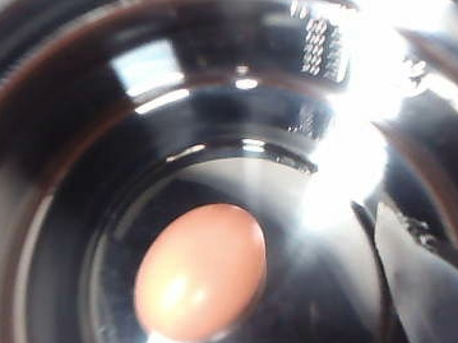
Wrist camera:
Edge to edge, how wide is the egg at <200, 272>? about 59 mm
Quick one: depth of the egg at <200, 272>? about 207 mm
